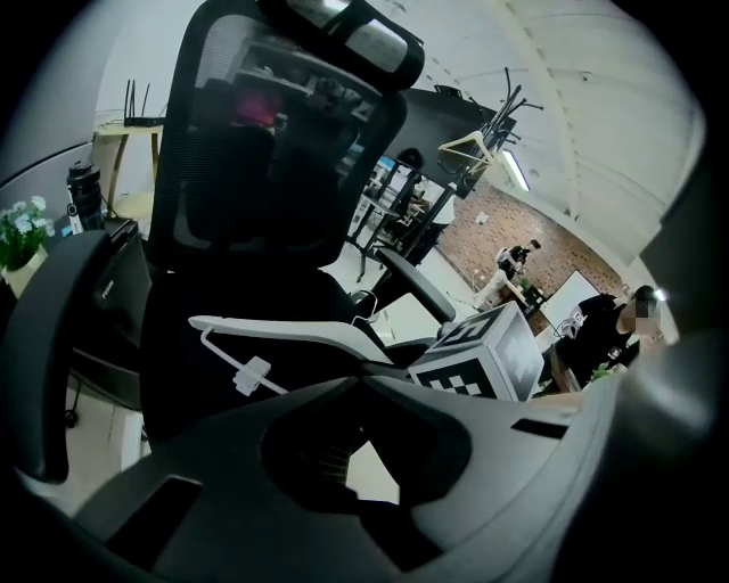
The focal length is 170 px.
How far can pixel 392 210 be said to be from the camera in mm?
1464

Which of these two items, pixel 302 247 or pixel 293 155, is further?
pixel 302 247

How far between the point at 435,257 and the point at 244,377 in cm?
426.9

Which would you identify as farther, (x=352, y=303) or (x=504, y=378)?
(x=352, y=303)

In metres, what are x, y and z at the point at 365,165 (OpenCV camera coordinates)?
(0.010, -0.293, 0.363)

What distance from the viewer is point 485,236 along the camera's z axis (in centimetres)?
357.9

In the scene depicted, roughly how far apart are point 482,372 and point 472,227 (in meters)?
5.02

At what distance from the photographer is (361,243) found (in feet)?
7.02

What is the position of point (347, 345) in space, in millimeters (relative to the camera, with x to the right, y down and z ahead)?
(-18, 78, 226)

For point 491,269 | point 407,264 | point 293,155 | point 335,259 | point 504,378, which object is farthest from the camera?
point 491,269

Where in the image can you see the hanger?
(295, 331)

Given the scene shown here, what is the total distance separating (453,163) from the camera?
0.72 meters

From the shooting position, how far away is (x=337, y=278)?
1.38m

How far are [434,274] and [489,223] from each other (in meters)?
2.42

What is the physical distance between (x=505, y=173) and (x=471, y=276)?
8.738 feet

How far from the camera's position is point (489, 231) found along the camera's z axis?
138.36 inches

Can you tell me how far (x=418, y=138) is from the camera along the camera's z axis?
1025mm

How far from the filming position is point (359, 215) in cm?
241.0
